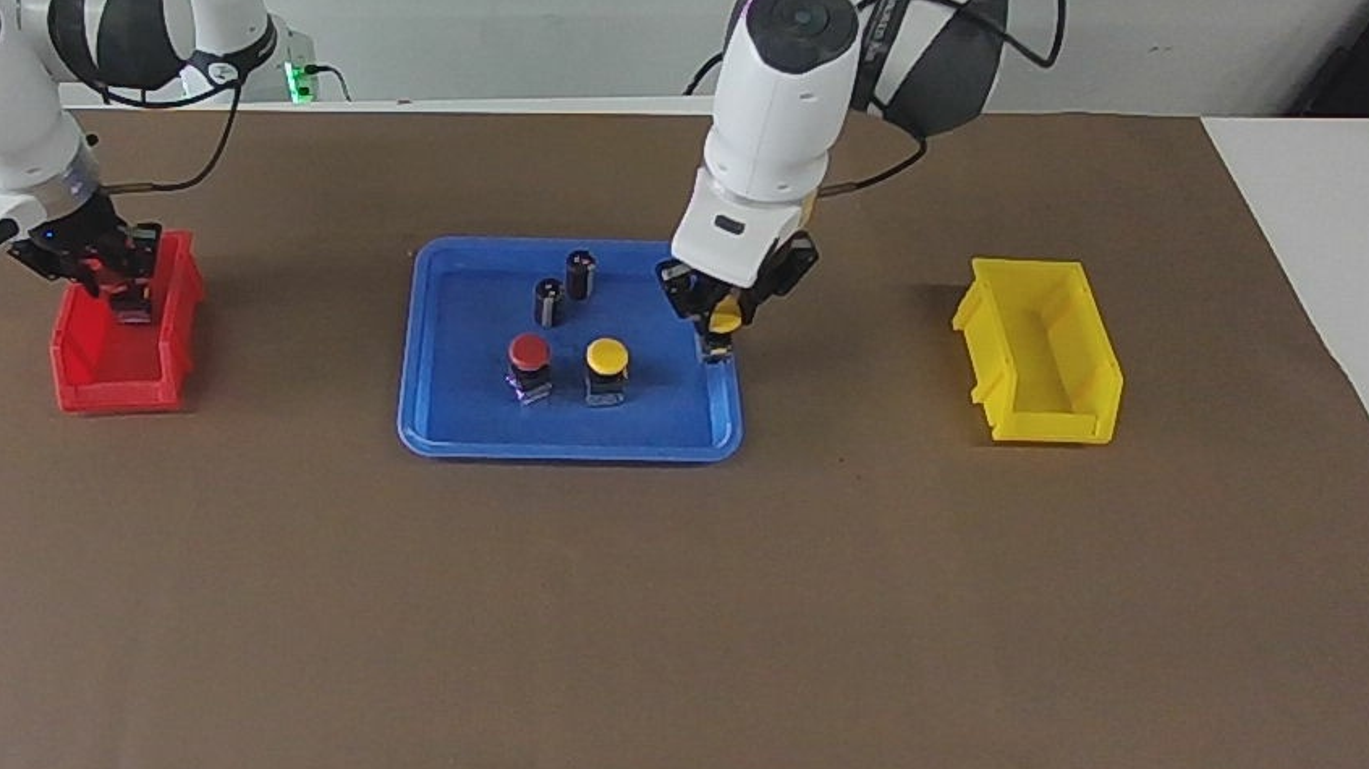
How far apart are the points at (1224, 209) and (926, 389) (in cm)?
49.2
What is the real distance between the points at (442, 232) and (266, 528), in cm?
38.5
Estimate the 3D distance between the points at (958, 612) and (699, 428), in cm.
28.2
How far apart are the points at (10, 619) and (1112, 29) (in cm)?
211.2
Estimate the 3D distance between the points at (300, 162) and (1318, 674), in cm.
112.8
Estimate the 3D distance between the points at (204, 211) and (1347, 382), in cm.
124.6
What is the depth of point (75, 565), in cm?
89.8
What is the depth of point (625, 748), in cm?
81.5
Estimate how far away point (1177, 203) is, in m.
1.183
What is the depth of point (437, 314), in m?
1.051
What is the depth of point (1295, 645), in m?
0.877
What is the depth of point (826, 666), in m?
0.859
